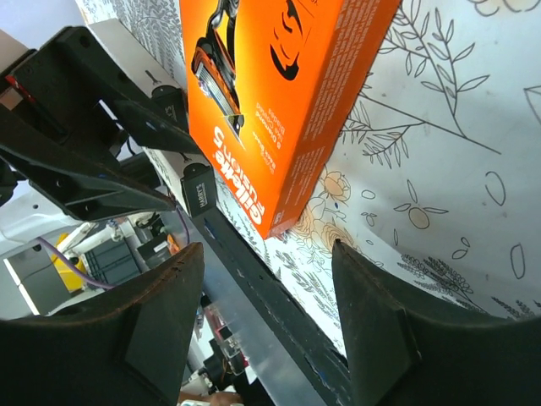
In which direction and by how much should the end effector translate sideways to align with the orange pack at (276, 68)? Measure in cm.
=> 0.3 cm right
How far from the camera would you say the orange pack at (276, 68) is? Measure in cm.
=> 12.1 cm
